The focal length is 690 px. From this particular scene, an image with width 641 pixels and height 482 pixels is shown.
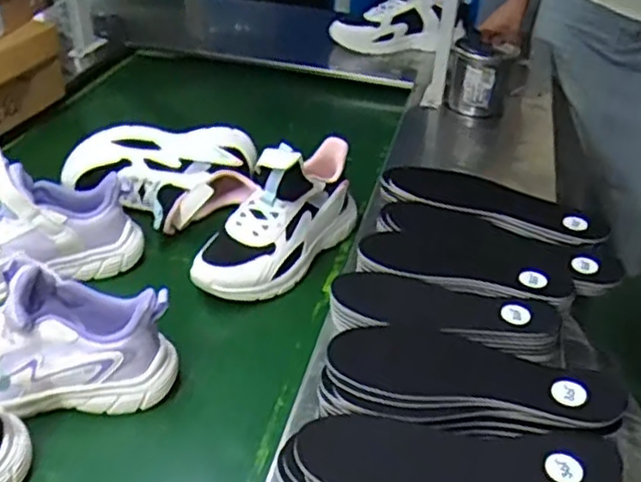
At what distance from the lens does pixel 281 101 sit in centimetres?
138.5

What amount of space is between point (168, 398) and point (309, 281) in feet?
0.807

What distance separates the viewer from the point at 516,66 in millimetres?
1146

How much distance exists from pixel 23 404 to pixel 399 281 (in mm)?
375

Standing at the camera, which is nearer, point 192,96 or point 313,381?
point 313,381

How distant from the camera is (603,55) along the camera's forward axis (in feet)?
5.128

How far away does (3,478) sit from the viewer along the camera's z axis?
1.779 ft

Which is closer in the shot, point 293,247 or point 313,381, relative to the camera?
point 313,381

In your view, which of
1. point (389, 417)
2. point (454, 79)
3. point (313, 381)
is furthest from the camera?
point (454, 79)

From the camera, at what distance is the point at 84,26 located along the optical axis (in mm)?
1250

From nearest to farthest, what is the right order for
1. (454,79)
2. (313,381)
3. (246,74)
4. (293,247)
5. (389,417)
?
(389,417)
(313,381)
(293,247)
(454,79)
(246,74)

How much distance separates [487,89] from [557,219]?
35.6cm

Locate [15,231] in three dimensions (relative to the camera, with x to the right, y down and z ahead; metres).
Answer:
(-0.321, -0.010, 0.720)

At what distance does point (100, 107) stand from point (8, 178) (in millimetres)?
562

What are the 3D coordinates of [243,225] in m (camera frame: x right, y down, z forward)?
(-0.087, -0.018, 0.778)

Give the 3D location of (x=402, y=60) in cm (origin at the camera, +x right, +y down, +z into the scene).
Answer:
(16.4, -36.0, 137.2)

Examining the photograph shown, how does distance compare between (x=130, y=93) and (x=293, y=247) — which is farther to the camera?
(x=130, y=93)

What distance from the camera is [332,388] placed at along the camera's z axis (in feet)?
1.883

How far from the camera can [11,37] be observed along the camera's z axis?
93.3 cm

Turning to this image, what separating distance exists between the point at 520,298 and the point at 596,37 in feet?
3.510

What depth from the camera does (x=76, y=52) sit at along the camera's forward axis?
1.273 m

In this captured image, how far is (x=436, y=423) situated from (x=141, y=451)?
0.255 m

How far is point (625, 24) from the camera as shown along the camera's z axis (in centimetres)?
149.2
